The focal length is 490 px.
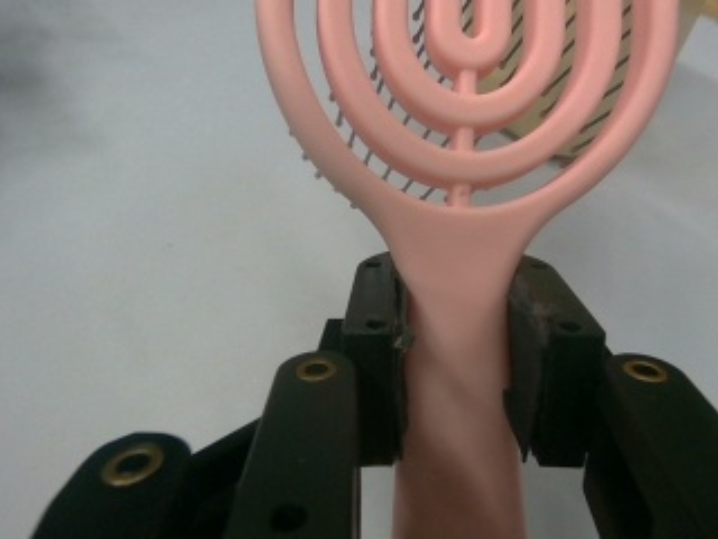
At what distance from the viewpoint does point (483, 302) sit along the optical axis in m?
0.09

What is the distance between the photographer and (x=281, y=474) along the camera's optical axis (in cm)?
5.3

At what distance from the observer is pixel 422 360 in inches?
3.39

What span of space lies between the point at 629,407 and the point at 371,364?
36mm

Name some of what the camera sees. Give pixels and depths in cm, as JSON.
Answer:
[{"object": "handle", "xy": [456, 337], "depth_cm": 8.6}]

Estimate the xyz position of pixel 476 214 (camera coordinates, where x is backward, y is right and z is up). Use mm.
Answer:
(-86, 21, 10)

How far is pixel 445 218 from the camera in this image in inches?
3.40

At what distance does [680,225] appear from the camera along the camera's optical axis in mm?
205

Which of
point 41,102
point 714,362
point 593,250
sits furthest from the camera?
point 41,102

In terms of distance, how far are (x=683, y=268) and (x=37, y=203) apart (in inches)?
11.43

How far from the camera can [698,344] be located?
173mm

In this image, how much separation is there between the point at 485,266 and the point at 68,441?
160 millimetres

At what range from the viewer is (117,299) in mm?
205

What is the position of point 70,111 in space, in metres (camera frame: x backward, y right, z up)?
(-0.278, -0.155, 0.086)

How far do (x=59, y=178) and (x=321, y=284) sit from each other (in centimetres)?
14.6

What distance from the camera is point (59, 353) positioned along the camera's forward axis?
0.19 m

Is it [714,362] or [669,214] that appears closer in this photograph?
[714,362]

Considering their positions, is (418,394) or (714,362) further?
(714,362)
